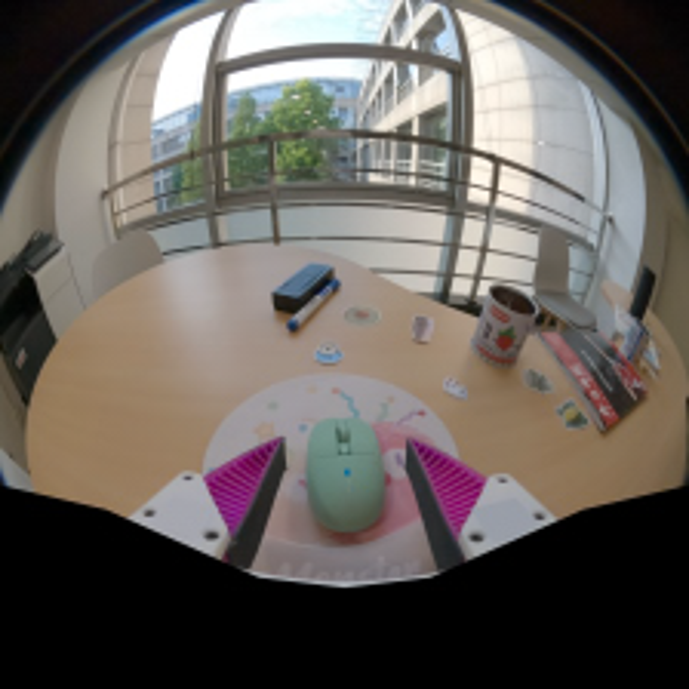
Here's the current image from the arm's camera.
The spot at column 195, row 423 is 0 in above the tabletop.
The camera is 8 in above the tabletop.
